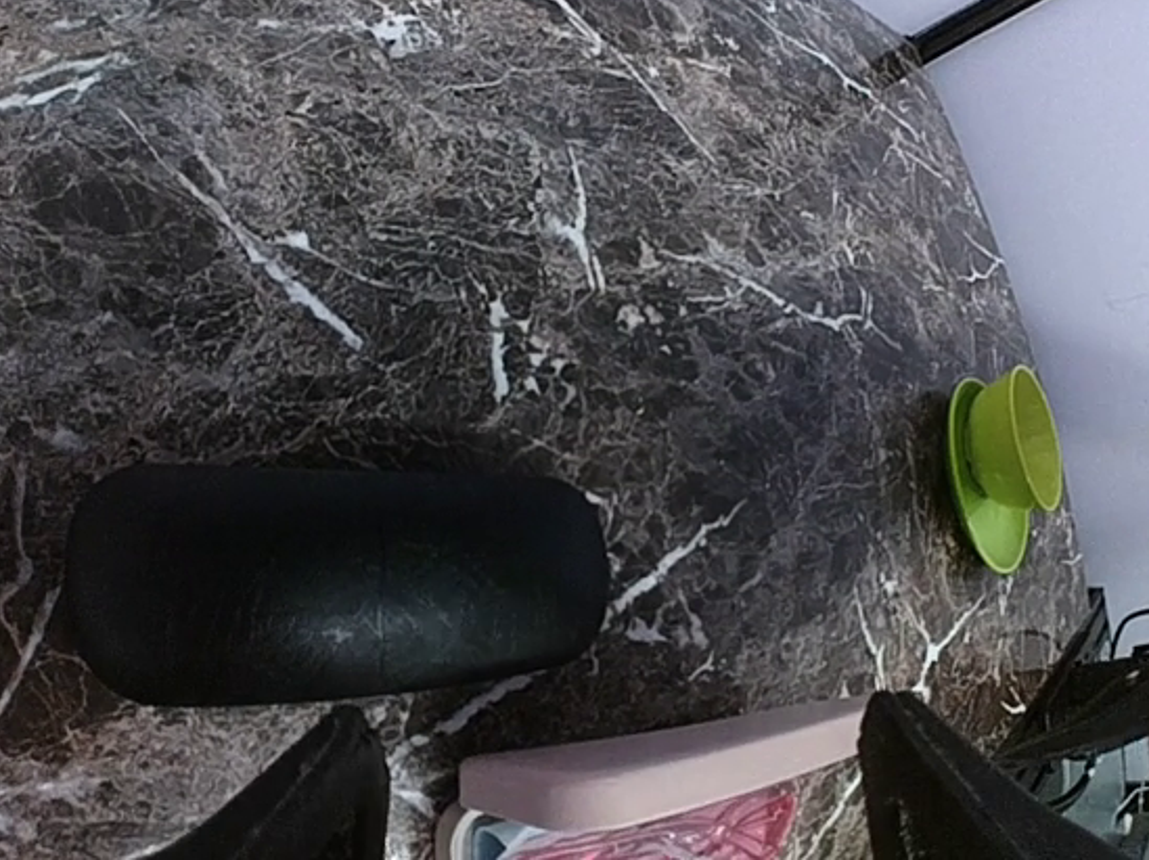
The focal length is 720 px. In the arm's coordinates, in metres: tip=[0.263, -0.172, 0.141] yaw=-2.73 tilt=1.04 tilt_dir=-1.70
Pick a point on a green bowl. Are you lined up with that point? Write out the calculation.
Green bowl: at (1011, 425)
Going straight down, the gripper lands at: (370, 697)
Gap right in the image ≈ 0.412 m
Gap up in the image ≈ 0.146 m
Image right, in the arm's axes = (cos(yaw), sin(yaw)) = (cos(-2.73), sin(-2.73)) = (-0.916, -0.400)
Image up, in the arm's axes = (-sin(yaw), cos(yaw)) = (0.400, -0.916)
Move = gap right × image right + gap up × image up = 0.412 × (-0.916, -0.400) + 0.146 × (0.400, -0.916) = (-0.319, -0.299) m
New position = tip + move = (0.263, -0.172) + (-0.319, -0.299) = (-0.056, -0.471) m
Length of the move = √((-0.319)² + (-0.299)²) = 0.437 m
Lined up (within 0.02 m)? 0.437 ≥ 0.02, so no
